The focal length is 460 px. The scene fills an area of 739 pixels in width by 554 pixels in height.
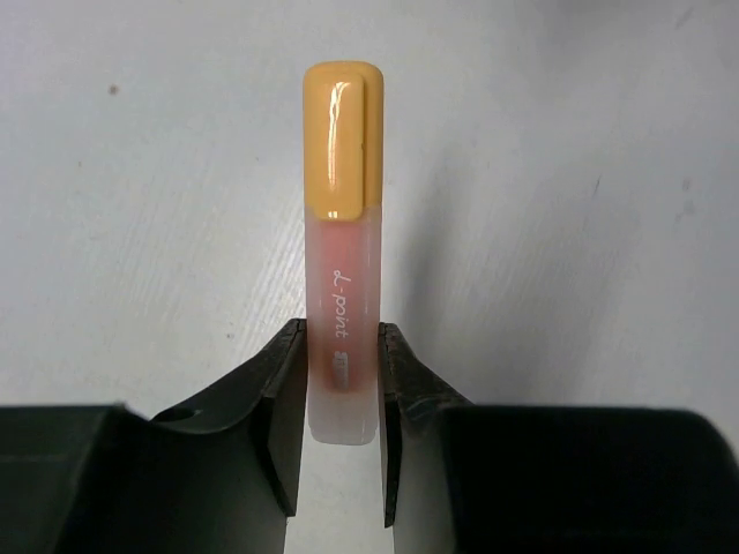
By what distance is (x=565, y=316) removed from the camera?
0.278m

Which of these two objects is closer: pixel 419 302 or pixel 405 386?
pixel 405 386

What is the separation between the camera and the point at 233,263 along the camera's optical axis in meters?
0.297

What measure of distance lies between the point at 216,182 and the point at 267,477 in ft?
0.828

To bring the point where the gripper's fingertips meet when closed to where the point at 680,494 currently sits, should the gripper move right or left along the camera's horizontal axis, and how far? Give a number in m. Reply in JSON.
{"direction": "right", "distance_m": 0.027}

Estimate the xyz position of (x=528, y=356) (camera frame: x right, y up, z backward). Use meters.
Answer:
(0.103, -0.046, -0.279)

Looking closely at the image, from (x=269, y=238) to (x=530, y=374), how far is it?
186 millimetres

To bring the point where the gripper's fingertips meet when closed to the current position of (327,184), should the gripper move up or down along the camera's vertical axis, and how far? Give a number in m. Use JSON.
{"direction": "up", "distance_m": 0.044}

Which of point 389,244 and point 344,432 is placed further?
point 389,244

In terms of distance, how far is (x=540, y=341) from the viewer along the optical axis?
0.279 m

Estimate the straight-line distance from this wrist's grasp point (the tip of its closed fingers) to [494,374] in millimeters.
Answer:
163

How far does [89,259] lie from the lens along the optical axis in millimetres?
306

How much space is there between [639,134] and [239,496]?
12.22 inches

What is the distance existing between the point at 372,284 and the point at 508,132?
0.196 meters

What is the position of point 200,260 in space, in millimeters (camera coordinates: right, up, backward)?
(-106, 14, -299)

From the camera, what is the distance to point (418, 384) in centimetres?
9.1

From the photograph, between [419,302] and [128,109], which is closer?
[419,302]

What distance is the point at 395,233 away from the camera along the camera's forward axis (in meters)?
0.289

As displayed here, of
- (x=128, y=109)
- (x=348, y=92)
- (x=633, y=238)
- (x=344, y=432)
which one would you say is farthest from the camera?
(x=128, y=109)

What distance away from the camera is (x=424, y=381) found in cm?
9.2

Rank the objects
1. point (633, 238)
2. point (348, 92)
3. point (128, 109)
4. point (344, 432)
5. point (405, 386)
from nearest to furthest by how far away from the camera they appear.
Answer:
point (405, 386), point (348, 92), point (344, 432), point (633, 238), point (128, 109)

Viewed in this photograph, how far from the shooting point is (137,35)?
1.012ft

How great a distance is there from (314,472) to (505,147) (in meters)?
0.239

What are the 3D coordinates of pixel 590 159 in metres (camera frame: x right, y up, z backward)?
(0.143, 0.076, -0.280)

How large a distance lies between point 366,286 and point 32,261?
0.286 m

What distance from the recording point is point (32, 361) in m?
0.306

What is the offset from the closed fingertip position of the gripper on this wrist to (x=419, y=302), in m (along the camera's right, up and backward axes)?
(0.042, 0.003, -0.136)
